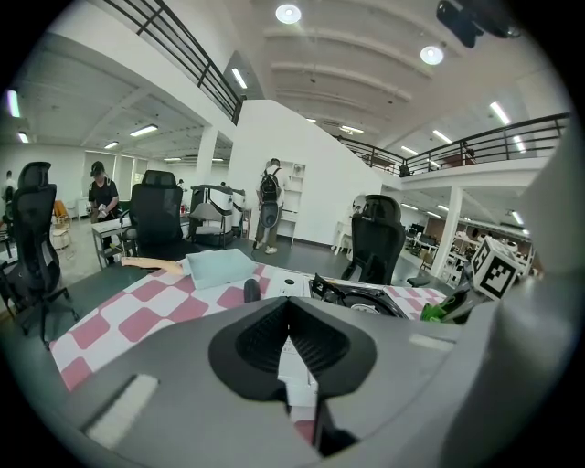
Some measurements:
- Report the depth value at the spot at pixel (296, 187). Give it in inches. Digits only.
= 121
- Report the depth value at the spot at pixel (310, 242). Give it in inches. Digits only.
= 131
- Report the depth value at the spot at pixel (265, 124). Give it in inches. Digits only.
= 113
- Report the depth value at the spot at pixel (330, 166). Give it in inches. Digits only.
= 116
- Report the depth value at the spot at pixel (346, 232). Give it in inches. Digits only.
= 117
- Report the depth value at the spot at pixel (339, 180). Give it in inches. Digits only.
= 119
